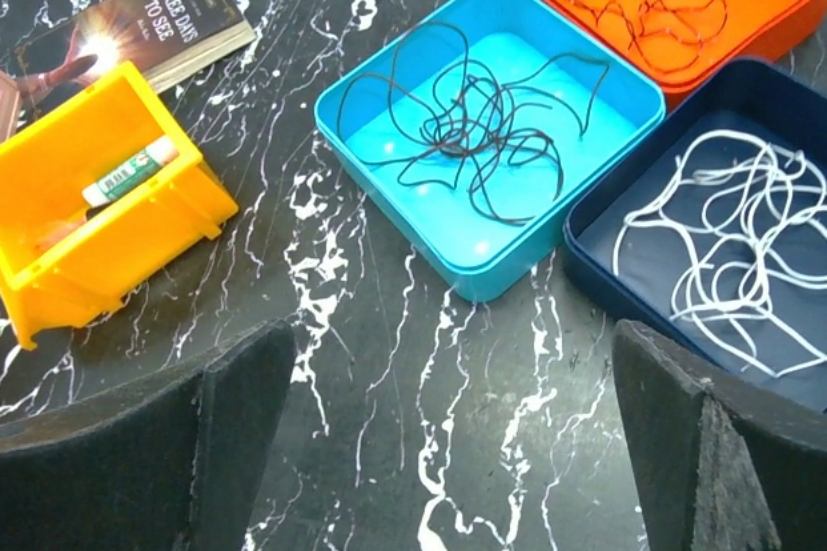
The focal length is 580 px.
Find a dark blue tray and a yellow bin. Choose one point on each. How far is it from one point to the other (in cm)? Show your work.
Dark blue tray: pixel (754, 101), depth ≈ 40.5 cm
Yellow bin: pixel (64, 284), depth ≈ 37.8 cm
Gap in the image plane ≈ 48.6 cm
Depth gap = 40.5 - 37.8 = 2.7 cm
Distance = √(gap in the image plane² + depth gap²) = √(48.6² + 2.7²) = 48.7 cm
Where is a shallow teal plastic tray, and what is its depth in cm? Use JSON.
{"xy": [522, 35], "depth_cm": 47.5}
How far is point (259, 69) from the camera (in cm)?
51.0
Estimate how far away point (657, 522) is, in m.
0.12
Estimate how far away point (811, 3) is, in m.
0.40
